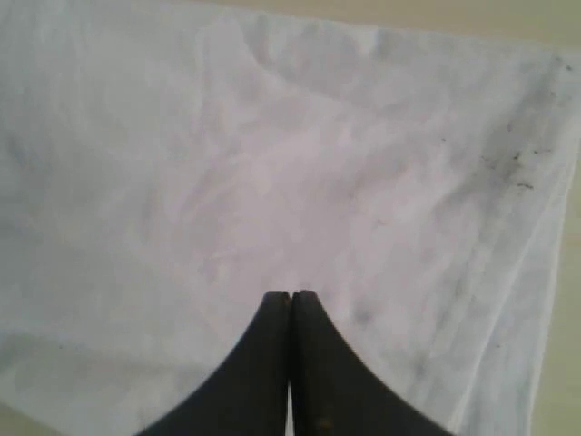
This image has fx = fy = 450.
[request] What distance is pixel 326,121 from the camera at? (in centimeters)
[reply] Looks like 23.0 cm.
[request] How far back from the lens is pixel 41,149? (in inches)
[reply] Somewhere near 10.1 in.
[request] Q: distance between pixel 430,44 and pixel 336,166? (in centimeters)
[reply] I get 7.6 cm.
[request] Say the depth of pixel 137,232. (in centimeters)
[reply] Roughly 24.1 cm from the viewpoint.
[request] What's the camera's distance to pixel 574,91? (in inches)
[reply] Pixel 574,91 sits about 8.3 in away.
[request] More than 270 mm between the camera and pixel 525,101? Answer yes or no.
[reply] no
